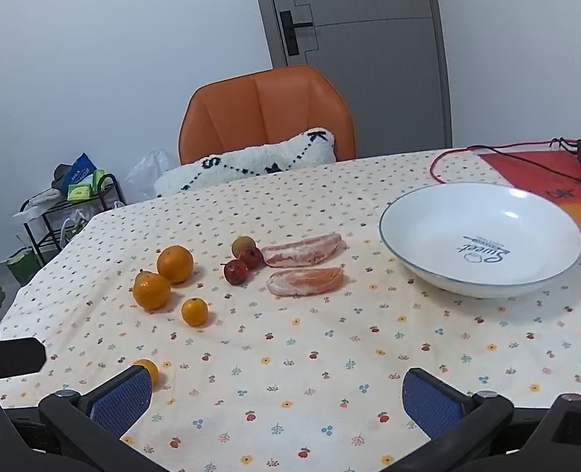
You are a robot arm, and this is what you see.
point (162, 0) to point (520, 313) depth separation - 137.5 centimetres
point (355, 284) to point (313, 437) depth separation - 13.8 centimetres
point (55, 48) to point (279, 456) depth separation - 149.9 centimetres
measured depth of point (172, 126) - 197.6 centimetres
